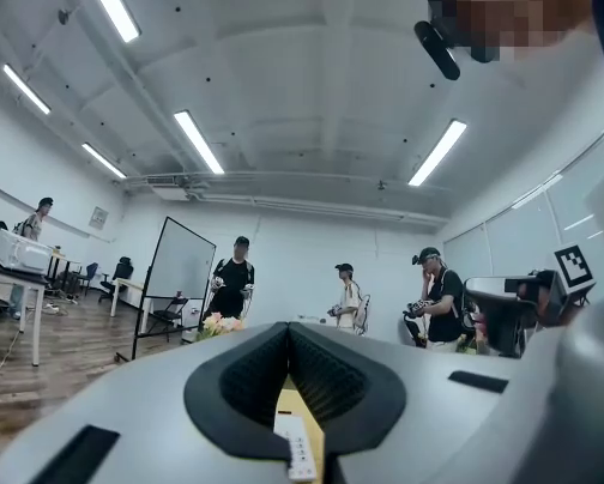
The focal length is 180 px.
| pixel (331, 123)/pixel (291, 143) closer to camera | pixel (331, 123) |
| pixel (145, 345) compared to pixel (291, 126), nearer | pixel (145, 345) |
| pixel (128, 256) depth value (meters) | 3.7 |
| pixel (284, 128) depth estimate (meters) | 2.9 |
